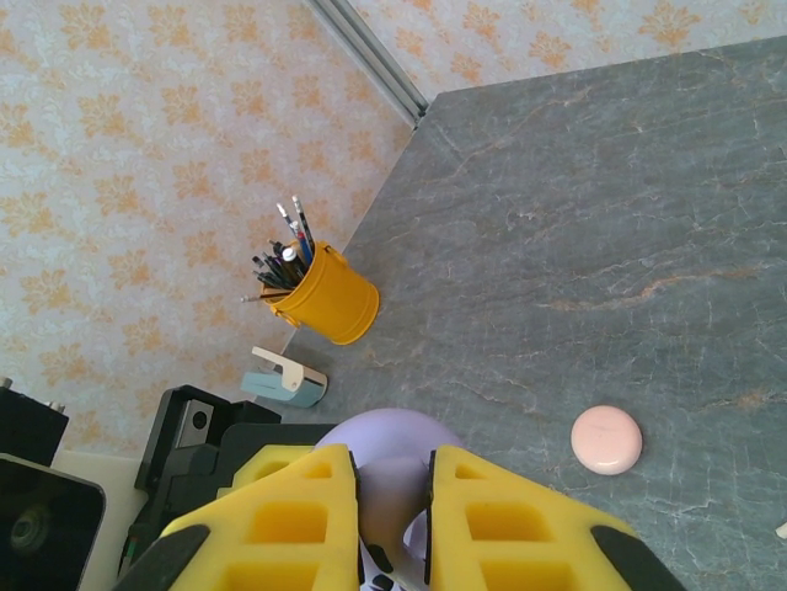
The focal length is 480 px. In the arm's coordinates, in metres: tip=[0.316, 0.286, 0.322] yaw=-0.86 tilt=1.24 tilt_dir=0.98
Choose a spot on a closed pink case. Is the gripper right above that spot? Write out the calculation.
Closed pink case: at (605, 438)
Going straight down, the gripper lands at: (400, 472)
Error right in the picture ≈ -0.030 m, after correcting for the viewing angle (in raw pixels, the point is right of the landing spot)
Error up in the picture ≈ 0.106 m
Picture right, in the arm's axes = (cos(yaw), sin(yaw)) = (cos(-0.86), sin(-0.86)) = (0.652, -0.758)
Picture up, in the arm's axes = (-sin(yaw), cos(yaw)) = (0.758, 0.652)
Move = error right × picture right + error up × picture up = -0.030 × (0.652, -0.758) + 0.106 × (0.758, 0.652) = (0.061, 0.092) m
Goal = tip + move = (0.316, 0.286) + (0.061, 0.092) = (0.377, 0.378) m
Length of the move = √(0.061² + 0.092²) = 0.110 m
Lined up (within 0.02 m)? 0.110 ≥ 0.02, so no
